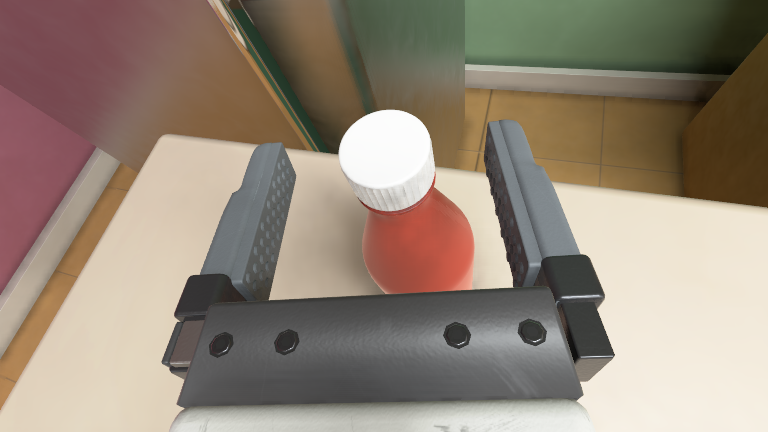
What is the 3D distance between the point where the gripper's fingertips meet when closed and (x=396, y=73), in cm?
46.0

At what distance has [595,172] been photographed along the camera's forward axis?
50.03 inches

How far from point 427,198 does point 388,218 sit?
0.018 metres

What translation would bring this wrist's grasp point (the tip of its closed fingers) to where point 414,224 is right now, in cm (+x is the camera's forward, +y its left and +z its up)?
(0.3, -1.1, -2.6)

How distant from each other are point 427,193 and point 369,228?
0.040m

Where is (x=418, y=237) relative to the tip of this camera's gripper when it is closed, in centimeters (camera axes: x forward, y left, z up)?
(0.8, -1.3, -3.1)

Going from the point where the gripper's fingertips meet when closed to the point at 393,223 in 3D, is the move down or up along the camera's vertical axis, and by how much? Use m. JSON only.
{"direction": "down", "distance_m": 0.026}

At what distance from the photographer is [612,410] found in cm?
21.5

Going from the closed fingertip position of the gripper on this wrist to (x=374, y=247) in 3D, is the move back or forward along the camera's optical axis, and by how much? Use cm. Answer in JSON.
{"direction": "forward", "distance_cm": 2.4}

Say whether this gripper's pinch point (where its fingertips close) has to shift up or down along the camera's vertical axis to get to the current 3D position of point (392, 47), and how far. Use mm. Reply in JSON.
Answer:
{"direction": "up", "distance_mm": 214}

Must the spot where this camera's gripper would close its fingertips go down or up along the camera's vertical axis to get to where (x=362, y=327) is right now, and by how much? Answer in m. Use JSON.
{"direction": "down", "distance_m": 0.044}

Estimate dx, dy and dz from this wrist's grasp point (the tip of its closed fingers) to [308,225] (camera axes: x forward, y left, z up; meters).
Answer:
(0.181, 0.065, -0.031)

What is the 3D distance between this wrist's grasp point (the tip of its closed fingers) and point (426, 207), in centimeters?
2.5

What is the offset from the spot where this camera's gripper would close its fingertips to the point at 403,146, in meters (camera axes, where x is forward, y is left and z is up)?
(-0.024, -0.005, -0.003)

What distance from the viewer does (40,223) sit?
1.542 meters

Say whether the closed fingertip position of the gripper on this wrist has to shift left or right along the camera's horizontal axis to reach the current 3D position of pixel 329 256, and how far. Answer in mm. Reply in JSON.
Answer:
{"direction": "left", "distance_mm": 44}

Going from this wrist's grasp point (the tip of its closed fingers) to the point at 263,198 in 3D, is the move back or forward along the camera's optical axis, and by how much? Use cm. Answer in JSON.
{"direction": "back", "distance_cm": 2.0}

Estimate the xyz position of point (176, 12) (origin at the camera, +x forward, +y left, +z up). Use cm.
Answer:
(41.4, 23.7, 23.2)

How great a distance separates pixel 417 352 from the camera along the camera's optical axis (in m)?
0.064

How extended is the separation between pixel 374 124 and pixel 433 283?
0.079m
